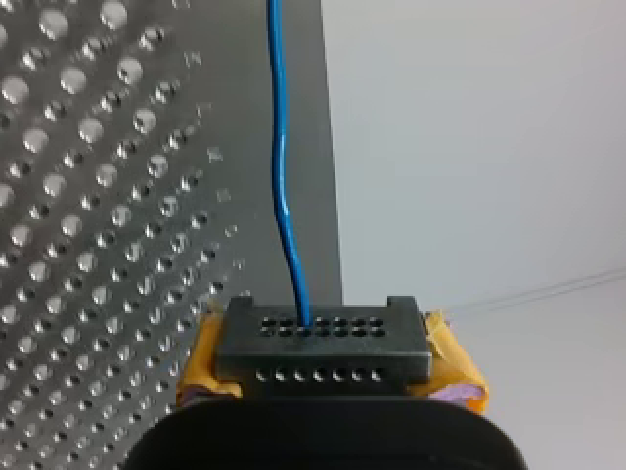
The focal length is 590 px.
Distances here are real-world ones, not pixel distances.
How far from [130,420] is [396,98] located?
2.121ft

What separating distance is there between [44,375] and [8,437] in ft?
0.158

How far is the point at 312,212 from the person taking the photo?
26.8 centimetres

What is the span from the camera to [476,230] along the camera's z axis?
1034mm

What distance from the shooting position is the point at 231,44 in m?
0.217

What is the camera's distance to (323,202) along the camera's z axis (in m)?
0.267

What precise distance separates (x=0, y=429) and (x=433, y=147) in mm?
740

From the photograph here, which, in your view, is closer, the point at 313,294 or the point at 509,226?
the point at 313,294

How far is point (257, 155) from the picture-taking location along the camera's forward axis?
0.245 metres

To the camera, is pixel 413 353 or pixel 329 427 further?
pixel 413 353

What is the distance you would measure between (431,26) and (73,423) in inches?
26.83

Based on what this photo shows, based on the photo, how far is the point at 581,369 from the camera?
1.094 meters

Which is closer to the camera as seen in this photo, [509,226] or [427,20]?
[427,20]

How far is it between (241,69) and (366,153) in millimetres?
680

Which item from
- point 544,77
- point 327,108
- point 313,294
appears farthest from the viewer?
point 544,77

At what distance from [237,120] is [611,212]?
3.383 feet

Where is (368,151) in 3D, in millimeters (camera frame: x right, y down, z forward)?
(84, -125, 889)

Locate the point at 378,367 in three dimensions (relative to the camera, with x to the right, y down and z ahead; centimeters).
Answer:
(1.2, 2.4, 10.9)

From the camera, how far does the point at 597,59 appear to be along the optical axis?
35.07 inches

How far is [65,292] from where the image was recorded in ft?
0.860

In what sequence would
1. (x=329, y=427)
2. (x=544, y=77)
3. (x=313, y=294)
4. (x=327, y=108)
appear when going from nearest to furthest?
(x=329, y=427) < (x=327, y=108) < (x=313, y=294) < (x=544, y=77)

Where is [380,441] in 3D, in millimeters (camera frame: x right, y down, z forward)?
(9, 27, 75)

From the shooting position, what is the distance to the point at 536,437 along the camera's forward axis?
3.229ft
